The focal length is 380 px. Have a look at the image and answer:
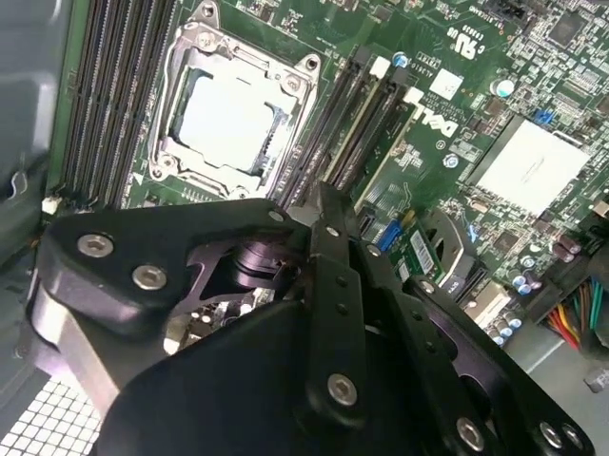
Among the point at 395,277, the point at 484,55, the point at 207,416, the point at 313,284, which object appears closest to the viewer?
the point at 207,416

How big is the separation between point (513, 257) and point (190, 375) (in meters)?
0.233

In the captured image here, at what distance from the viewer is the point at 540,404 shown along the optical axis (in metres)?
0.091

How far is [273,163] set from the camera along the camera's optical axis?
0.703ft

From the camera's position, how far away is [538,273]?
24.2 cm

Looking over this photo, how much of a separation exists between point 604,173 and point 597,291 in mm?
67

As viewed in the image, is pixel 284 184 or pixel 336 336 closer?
pixel 336 336

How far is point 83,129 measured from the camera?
0.214 meters

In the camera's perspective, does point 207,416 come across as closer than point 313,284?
Yes

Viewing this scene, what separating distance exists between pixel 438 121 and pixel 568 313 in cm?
14.0

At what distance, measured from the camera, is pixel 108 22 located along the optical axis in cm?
18.5

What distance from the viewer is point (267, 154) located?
0.210 metres

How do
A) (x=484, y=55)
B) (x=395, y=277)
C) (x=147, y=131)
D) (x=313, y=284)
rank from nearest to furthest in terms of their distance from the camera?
(x=313, y=284)
(x=395, y=277)
(x=484, y=55)
(x=147, y=131)

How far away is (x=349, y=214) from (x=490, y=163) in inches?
3.95

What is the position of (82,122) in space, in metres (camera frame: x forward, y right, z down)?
(0.210, -0.124, -0.058)

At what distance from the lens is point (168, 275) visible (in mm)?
77

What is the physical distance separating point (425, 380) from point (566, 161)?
18.0 cm

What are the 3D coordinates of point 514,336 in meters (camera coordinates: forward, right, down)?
(0.265, 0.150, 0.079)

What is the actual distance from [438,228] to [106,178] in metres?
0.191

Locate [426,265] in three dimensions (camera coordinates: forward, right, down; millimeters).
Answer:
(177, 58, 19)

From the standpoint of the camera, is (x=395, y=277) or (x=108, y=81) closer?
(x=395, y=277)

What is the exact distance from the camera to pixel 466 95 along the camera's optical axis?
7.68 inches

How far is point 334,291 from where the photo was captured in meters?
0.092
